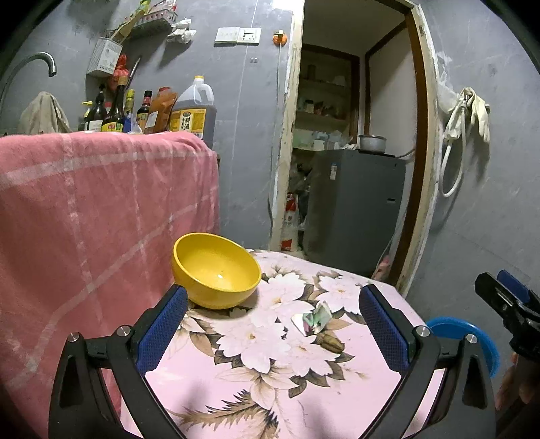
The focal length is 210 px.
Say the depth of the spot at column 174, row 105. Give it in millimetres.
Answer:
About 499 millimetres.
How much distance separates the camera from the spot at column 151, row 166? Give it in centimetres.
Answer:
About 23.2 centimetres.
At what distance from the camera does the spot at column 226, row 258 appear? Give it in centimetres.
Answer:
About 36.5 centimetres.
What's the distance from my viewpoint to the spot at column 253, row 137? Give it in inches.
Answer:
About 26.6 inches.
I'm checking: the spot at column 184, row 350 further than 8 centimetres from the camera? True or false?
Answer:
True.
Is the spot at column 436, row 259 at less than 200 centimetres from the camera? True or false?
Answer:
True.
